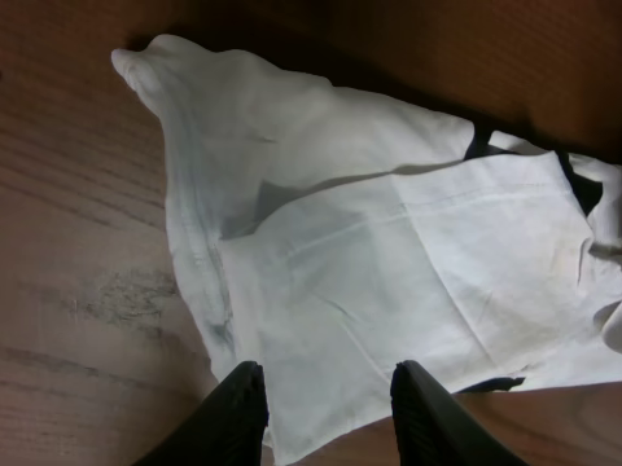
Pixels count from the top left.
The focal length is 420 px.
camera-to-spot at (416, 267) distance ... 7.9 inches
the spot at (109, 426) minus the spot at (253, 215) depth ... 1.5 inches
range to the spot at (469, 133) ... 7.4 inches
the spot at (130, 51) depth estimate ... 6.7 inches
